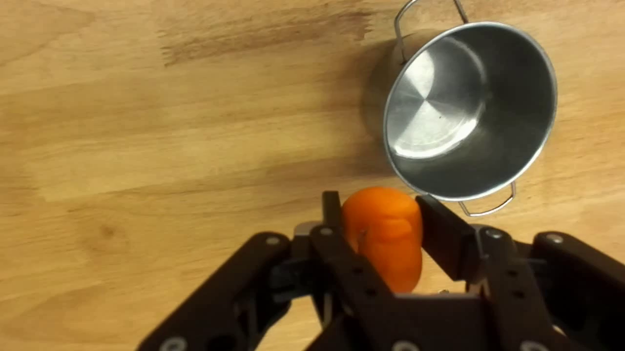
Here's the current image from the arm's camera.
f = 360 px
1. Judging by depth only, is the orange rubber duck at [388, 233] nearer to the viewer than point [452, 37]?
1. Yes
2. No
1
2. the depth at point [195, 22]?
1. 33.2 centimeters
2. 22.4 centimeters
2
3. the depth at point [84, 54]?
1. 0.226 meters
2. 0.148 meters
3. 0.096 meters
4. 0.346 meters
1
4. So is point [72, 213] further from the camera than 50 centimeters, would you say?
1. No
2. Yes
1
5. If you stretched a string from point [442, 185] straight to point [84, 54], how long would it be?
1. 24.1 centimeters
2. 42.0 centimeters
1
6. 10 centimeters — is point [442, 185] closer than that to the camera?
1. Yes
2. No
2
